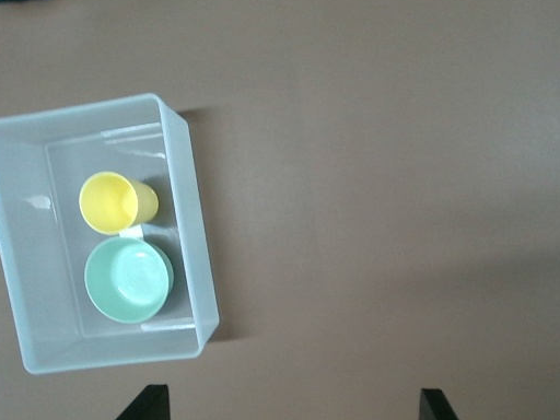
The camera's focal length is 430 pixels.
Suppose a robot drags the yellow cup a little to the right. Relative to the image, is that toward the centre or away from the centre?
Toward the centre
To slide the yellow cup away from the centre of the photo, which side of it should you push on, right or left?
Right
